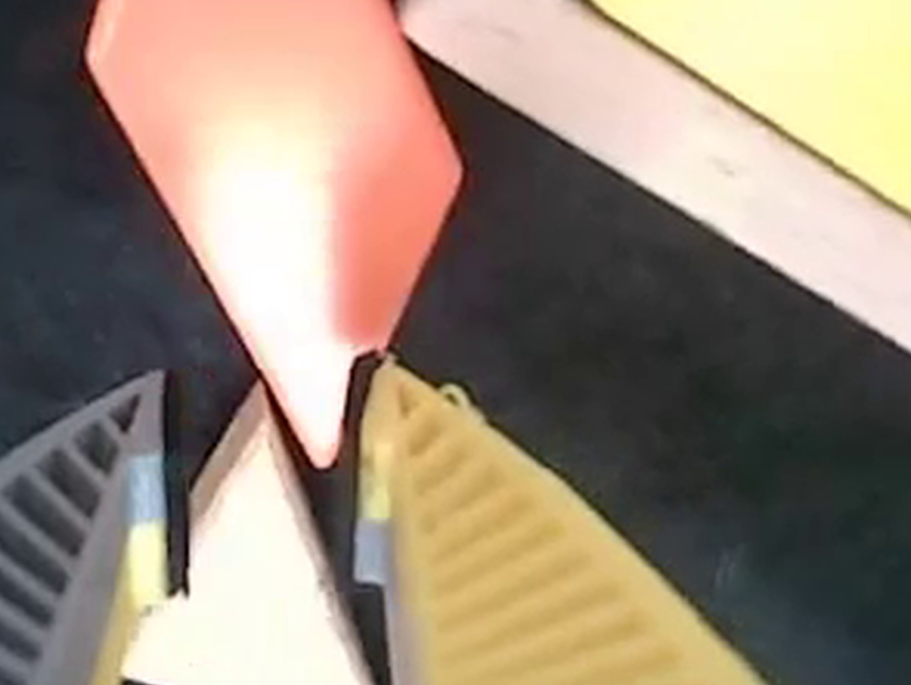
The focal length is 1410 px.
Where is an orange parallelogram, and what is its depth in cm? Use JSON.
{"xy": [264, 97], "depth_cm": 12.4}
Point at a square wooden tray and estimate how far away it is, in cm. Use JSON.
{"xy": [785, 175], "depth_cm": 12.6}
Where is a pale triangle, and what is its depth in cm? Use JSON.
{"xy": [252, 609], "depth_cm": 14.9}
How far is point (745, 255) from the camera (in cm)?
13.4
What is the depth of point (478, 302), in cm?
13.6
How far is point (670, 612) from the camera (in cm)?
9.7
